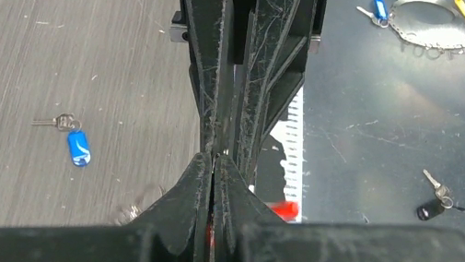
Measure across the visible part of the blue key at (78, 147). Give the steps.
Real span ≈ 4.5 cm
Edges: (75, 131), (83, 166)
Span in the image = sqrt((83 - 75)^2 + (166 - 131)^2) = 36 px
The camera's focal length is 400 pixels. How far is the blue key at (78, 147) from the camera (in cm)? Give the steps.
Distance from the camera = focal length * real span / span in the image = 400 * 4.5 / 36 = 50.0 cm
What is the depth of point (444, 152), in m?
0.617
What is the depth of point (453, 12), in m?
0.744
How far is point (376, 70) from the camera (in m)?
0.654
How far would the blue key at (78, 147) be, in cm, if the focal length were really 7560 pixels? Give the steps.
Distance from the camera = focal length * real span / span in the image = 7560 * 4.5 / 36 = 945.0 cm
